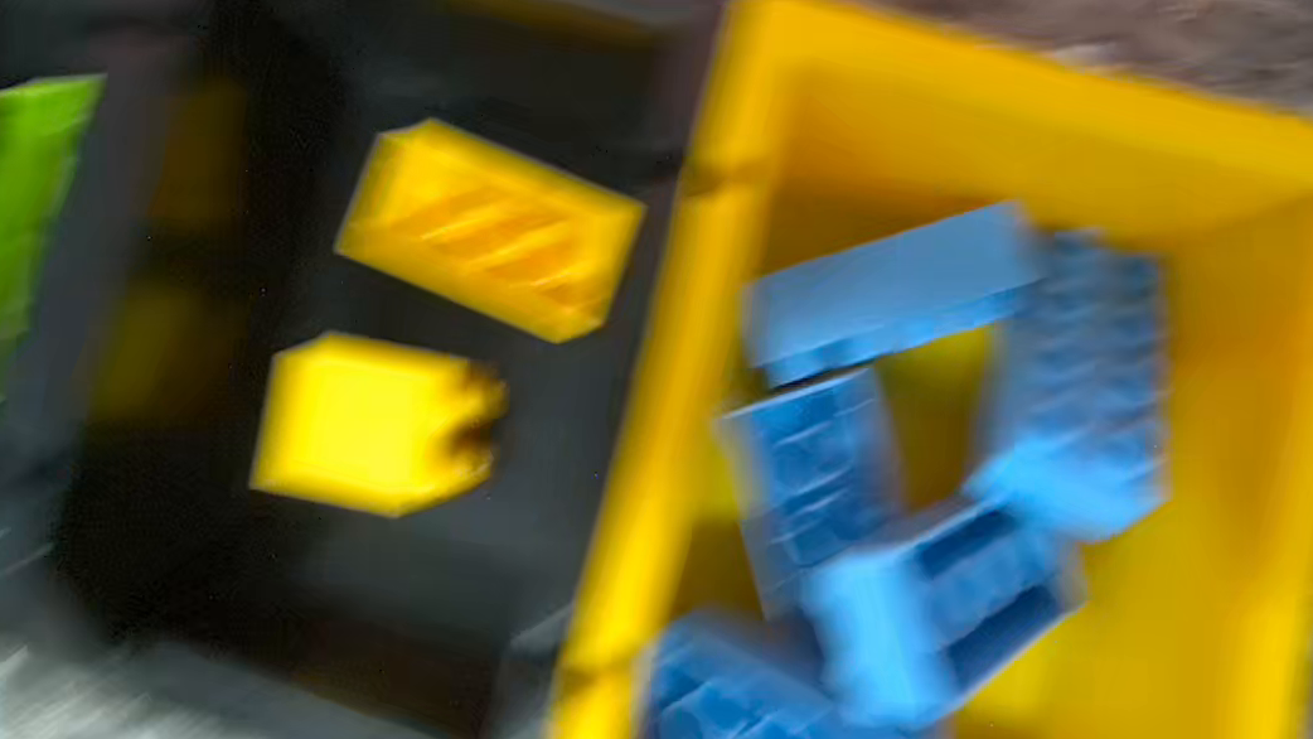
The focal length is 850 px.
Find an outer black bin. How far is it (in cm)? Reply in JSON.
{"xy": [395, 624], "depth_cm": 23.8}
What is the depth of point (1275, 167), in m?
0.154
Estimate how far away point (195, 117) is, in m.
0.182
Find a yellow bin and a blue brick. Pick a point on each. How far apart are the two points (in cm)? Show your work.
Yellow bin: pixel (873, 120), depth ≈ 18.1 cm
Blue brick: pixel (933, 283), depth ≈ 19.9 cm
Difference in the image plane ≈ 3.6 cm
Depth difference = 19.9 - 18.1 = 1.8 cm
Straight-line distance = √(difference in the image plane² + depth difference²) = √(3.6² + 1.8²) = 4.0 cm
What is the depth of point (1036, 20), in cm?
23.8
